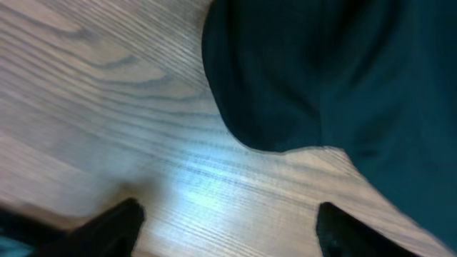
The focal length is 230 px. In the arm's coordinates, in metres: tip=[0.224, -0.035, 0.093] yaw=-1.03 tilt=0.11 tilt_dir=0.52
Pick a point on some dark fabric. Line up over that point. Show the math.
Dark fabric: at (330, 71)
Going straight down, the gripper lands at: (228, 128)
Error right in the picture ≈ 0.078 m
Error up in the picture ≈ 0.048 m
Picture right, in the arm's axes = (cos(yaw), sin(yaw)) = (cos(-1.03), sin(-1.03)) = (0.515, -0.857)
Picture up, in the arm's axes = (-sin(yaw), cos(yaw)) = (0.857, 0.515)
Move = error right × picture right + error up × picture up = 0.078 × (0.515, -0.857) + 0.048 × (0.857, 0.515) = (0.081, -0.042) m
New position = tip + move = (0.224, -0.035) + (0.081, -0.042) = (0.305, -0.077) m
Length of the move = √(0.081² + (-0.042)²) = 0.091 m
Lined up already (within 0.02 m)? 0.091 ≥ 0.02, so no
